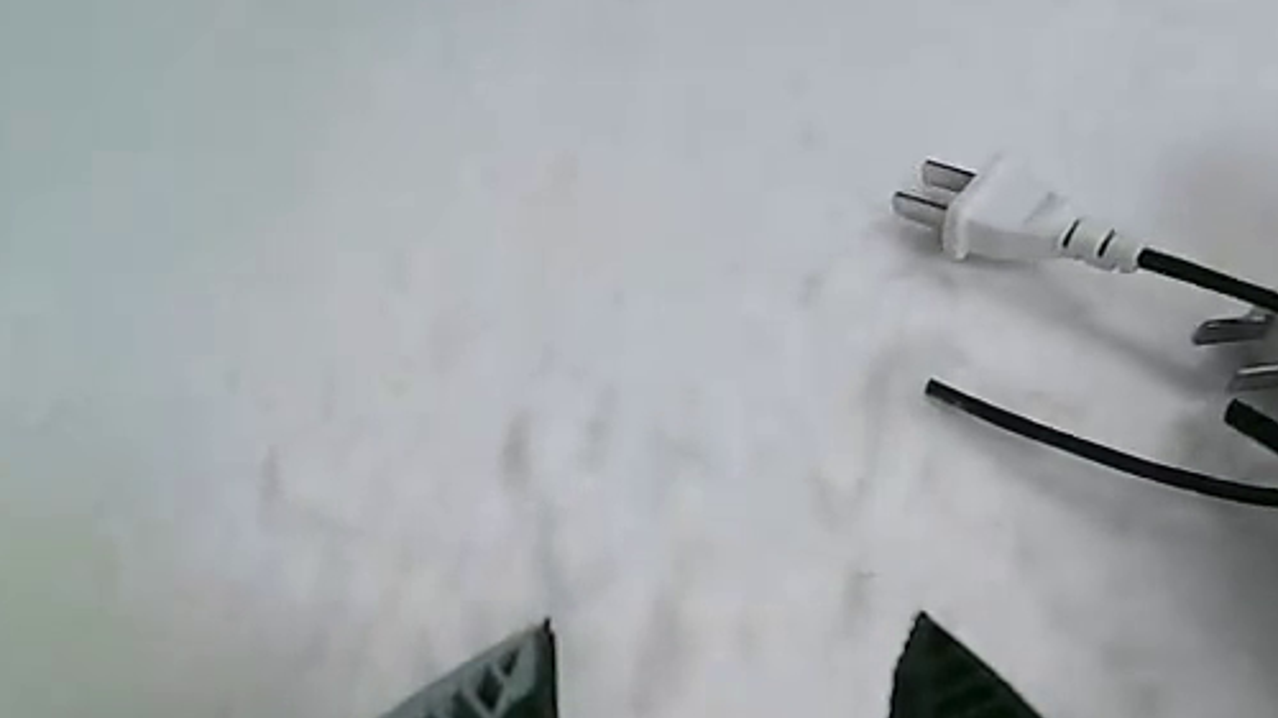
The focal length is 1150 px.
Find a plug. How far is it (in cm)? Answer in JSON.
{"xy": [995, 213], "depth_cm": 23.9}
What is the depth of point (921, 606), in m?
0.210
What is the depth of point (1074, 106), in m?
0.271
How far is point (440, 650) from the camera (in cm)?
21.4
